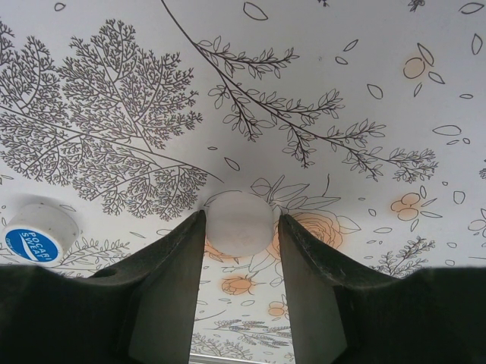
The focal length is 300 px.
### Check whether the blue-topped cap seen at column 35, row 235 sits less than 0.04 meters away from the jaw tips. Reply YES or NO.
NO

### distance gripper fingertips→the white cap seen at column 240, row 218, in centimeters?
~1.2 centimeters

